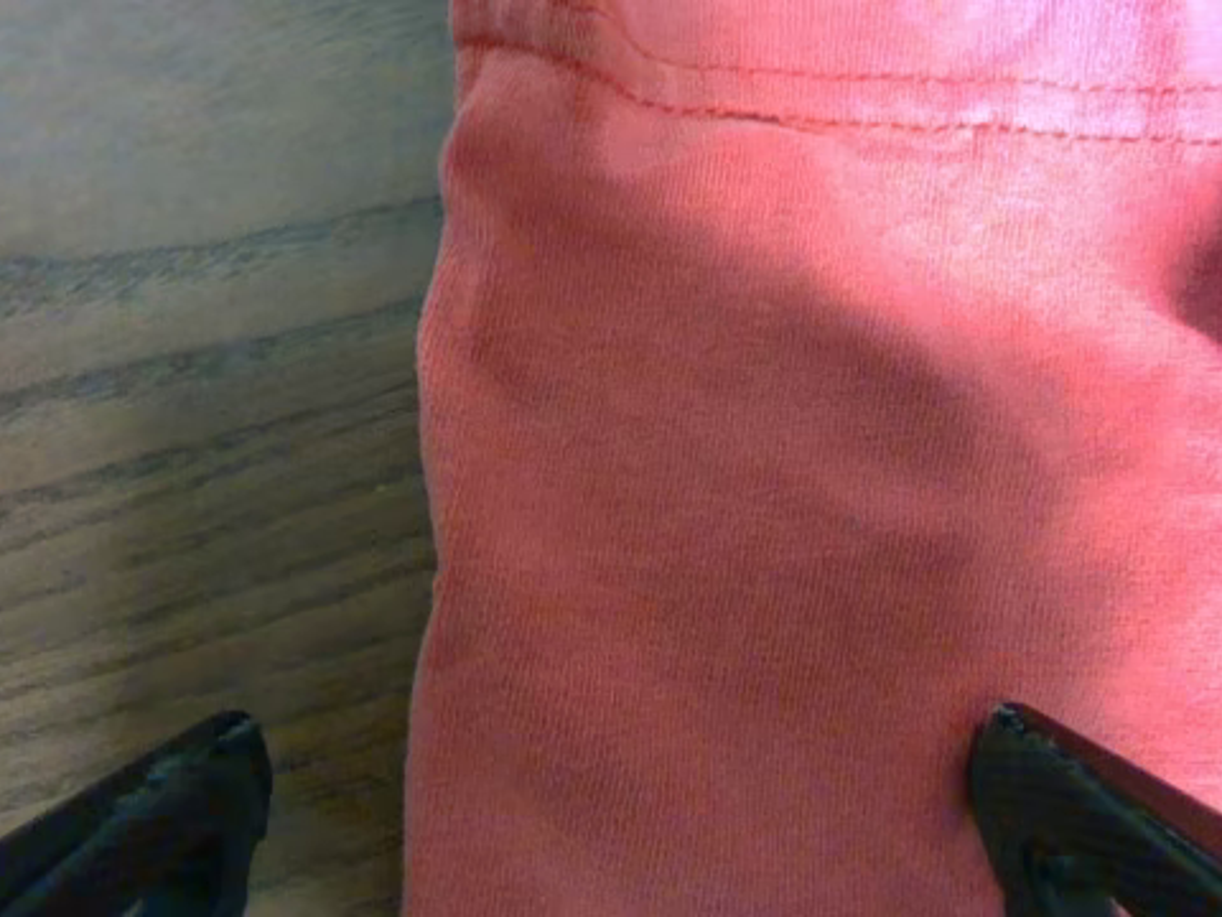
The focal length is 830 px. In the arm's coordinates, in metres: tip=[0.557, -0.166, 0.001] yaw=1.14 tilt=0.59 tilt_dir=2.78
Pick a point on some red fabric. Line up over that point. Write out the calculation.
Red fabric: at (925, 360)
Where the gripper would land: (613, 750)
Error right in the picture ≈ 0.037 m
Error up in the picture ≈ 0.046 m
Picture right, in the arm's axes = (cos(yaw), sin(yaw)) = (cos(1.14), sin(1.14)) = (0.418, 0.909)
Picture up, in the arm's axes = (-sin(yaw), cos(yaw)) = (-0.909, 0.418)
Move = error right * picture right + error up * picture up = 0.037 * (0.418, 0.909) + 0.046 * (-0.909, 0.418) = (-0.026, 0.053) m
Target = tip + move = (0.557, -0.166) + (-0.026, 0.053) = (0.531, -0.113) m
Distance to move = sqrt((-0.026)^2 + 0.053^2) = 0.059 m
Already lined up (within 0.02 m)? 0.059 >= 0.02, so no
